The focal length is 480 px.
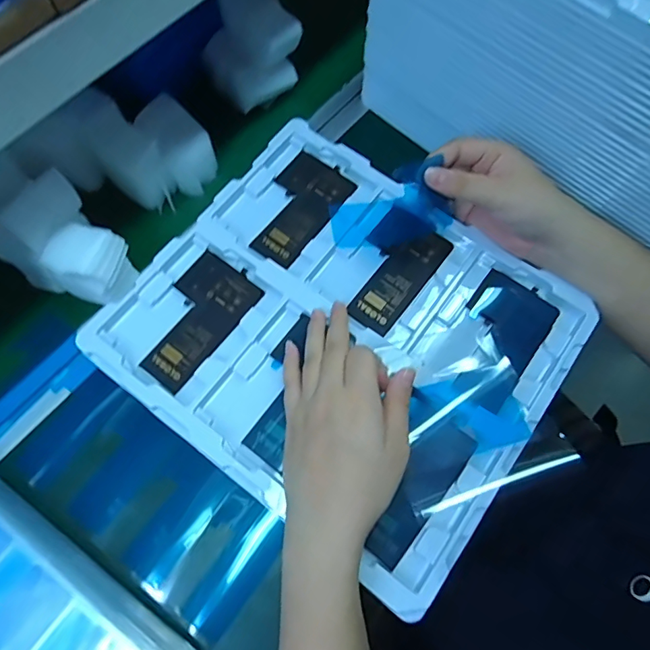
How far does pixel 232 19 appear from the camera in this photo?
0.466 metres

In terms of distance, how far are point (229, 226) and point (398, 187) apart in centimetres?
15.3

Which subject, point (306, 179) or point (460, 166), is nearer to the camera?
point (460, 166)

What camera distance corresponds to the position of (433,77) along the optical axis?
423mm

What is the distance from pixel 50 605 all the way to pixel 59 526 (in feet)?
0.200

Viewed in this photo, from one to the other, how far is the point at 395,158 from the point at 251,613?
1.495ft

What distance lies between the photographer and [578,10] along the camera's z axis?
306 mm

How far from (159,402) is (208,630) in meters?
0.166

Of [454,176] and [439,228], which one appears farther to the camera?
[439,228]

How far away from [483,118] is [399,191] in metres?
0.096

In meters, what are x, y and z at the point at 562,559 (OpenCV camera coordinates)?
(0.133, 0.132, 0.269)

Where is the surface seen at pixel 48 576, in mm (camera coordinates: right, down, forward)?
(-185, 168, 321)

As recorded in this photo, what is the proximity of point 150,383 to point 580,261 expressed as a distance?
344 millimetres

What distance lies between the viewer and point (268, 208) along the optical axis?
1.406 feet

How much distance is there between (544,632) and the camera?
0.243m

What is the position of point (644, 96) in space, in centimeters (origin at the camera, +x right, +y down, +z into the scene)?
(20.9, -14.9, 31.4)

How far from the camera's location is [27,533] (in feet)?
1.118

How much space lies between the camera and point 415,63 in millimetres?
425

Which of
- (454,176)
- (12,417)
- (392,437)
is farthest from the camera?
(12,417)

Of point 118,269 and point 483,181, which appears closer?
point 483,181

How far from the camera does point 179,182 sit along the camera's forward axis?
0.464m

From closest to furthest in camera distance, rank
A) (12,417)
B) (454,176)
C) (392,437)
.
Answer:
(392,437)
(454,176)
(12,417)

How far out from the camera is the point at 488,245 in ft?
1.332
